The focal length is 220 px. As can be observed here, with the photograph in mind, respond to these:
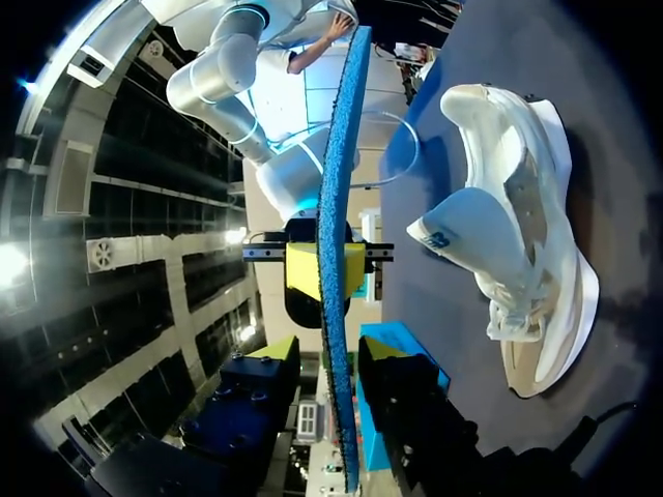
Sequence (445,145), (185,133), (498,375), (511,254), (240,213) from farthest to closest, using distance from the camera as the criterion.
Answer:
1. (240,213)
2. (185,133)
3. (445,145)
4. (498,375)
5. (511,254)

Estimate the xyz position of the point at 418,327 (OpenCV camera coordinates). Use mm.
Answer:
(233, 196, 525)

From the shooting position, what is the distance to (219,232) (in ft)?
18.790

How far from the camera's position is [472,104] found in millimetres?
117

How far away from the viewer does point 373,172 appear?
6.649ft

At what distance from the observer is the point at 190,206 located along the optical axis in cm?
452.7

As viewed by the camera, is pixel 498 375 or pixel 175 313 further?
pixel 175 313

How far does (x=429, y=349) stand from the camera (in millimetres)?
437

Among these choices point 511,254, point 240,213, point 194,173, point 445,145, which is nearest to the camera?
point 511,254

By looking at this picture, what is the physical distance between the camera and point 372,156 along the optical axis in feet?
6.543

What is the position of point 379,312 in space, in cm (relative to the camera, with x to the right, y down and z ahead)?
(60.0, 70.7, 253.2)

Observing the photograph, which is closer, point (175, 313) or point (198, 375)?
point (175, 313)

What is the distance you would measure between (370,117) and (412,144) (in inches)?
73.38

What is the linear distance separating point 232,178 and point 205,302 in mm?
3674

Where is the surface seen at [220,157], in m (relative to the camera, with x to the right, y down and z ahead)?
(-3.062, -2.672, 5.148)

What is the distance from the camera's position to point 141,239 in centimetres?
313.3

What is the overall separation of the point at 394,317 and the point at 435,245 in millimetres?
704

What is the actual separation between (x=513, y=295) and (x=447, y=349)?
317 mm

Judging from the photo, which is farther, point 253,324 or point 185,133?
point 253,324

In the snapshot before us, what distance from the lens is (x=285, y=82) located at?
4.564 feet

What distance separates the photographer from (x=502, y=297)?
11.6cm

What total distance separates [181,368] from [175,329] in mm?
1063

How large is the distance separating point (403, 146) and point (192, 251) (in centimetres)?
554.2
